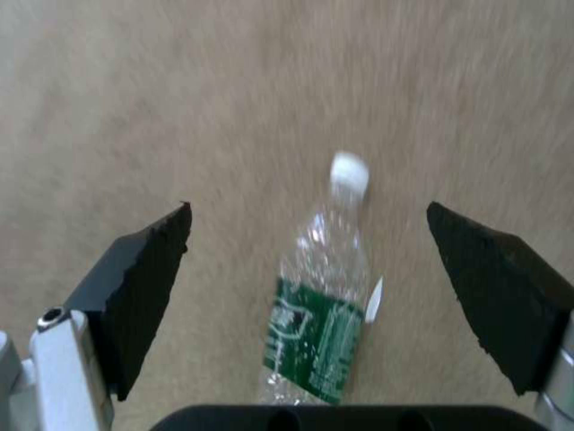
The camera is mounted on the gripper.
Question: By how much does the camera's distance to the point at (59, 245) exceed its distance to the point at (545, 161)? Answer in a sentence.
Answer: The point at (59, 245) is more remote from the camera than the point at (545, 161) by 139 millimeters.

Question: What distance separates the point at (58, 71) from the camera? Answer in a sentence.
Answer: From where the picture was taken, the point at (58, 71) is about 411 millimeters away.

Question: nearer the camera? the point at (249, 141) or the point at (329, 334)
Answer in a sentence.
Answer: Weighing the point at (249, 141) against the point at (329, 334) for camera distance, the nearer is the point at (329, 334).

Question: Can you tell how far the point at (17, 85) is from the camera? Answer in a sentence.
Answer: The camera sees the point at (17, 85) at a depth of 438 millimeters.

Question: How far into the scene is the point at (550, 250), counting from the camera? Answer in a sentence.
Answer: Along the camera's viewing axis, the point at (550, 250) is 190 millimeters out.

